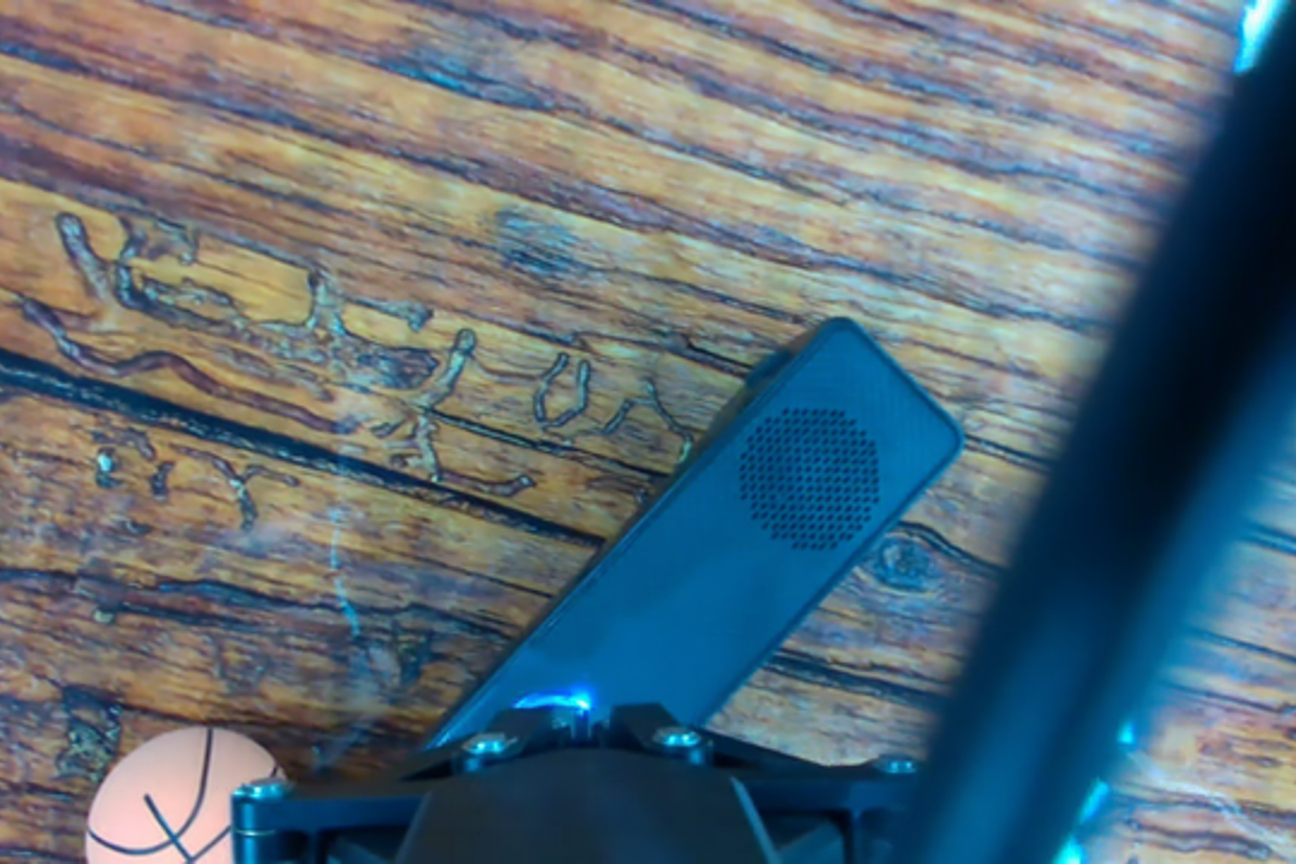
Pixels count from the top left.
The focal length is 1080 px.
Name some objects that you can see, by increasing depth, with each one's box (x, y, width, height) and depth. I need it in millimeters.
orange basketball toy: [86, 727, 195, 137], 313 mm
black rectangular speaker: [432, 319, 530, 425], 329 mm

